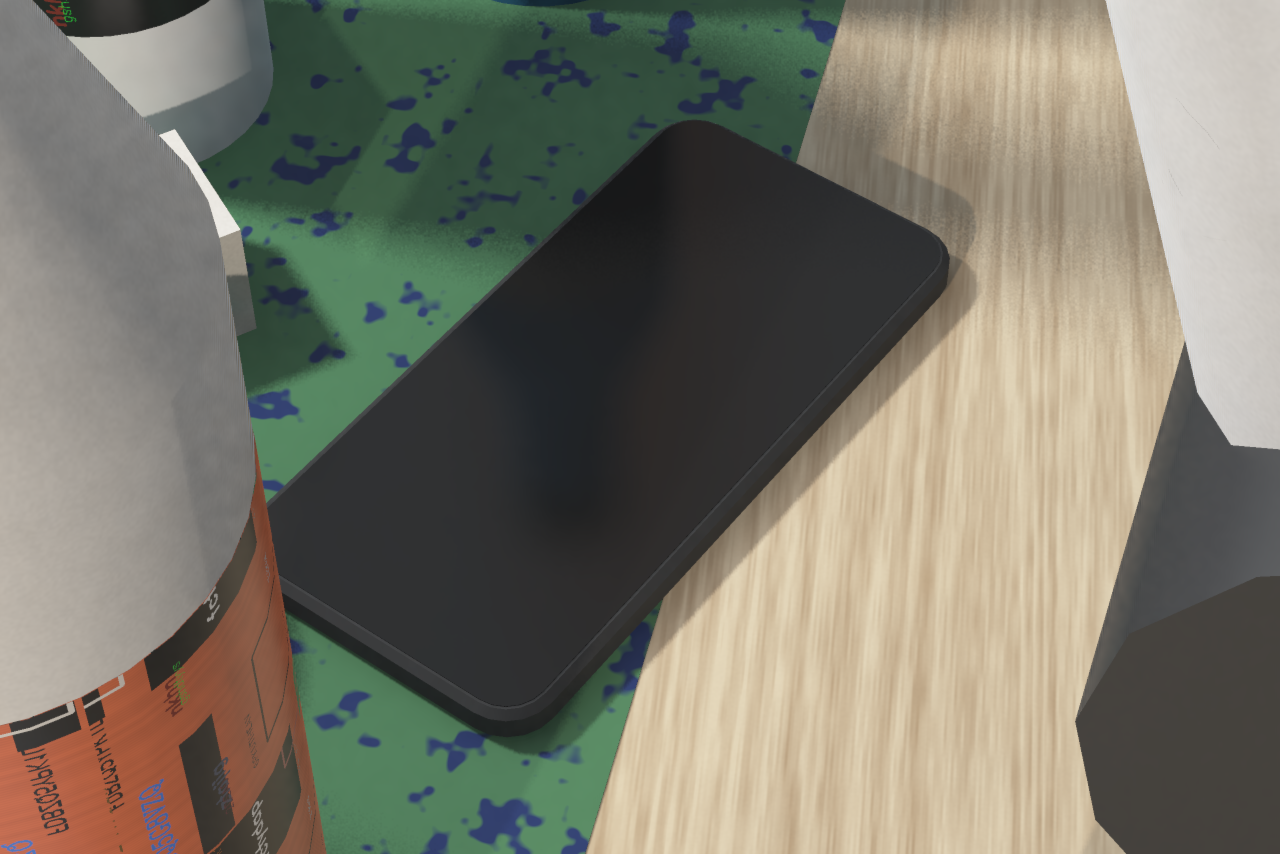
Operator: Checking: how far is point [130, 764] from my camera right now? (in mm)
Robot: 358 mm
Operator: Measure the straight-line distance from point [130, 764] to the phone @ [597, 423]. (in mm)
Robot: 210 mm
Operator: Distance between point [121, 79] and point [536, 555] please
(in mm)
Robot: 139 mm
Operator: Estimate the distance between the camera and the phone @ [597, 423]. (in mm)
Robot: 556 mm
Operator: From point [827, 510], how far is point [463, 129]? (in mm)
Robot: 128 mm
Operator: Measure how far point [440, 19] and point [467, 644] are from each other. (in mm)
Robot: 178 mm
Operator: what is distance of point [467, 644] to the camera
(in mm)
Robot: 522 mm
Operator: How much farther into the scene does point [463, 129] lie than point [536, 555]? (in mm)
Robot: 85 mm
